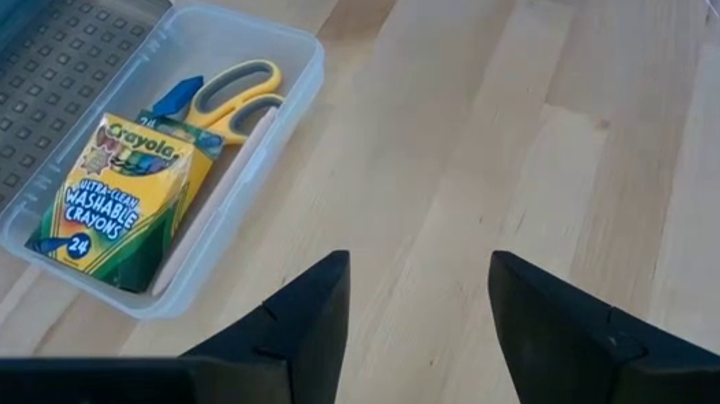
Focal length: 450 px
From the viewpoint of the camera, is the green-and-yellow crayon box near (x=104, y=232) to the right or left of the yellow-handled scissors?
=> Left
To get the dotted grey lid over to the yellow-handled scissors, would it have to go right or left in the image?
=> Right
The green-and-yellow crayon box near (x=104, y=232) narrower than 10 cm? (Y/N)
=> Y
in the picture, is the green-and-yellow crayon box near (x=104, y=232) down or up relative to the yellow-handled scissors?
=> Down
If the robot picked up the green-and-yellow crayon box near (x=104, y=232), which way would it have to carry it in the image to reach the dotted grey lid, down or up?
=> Up
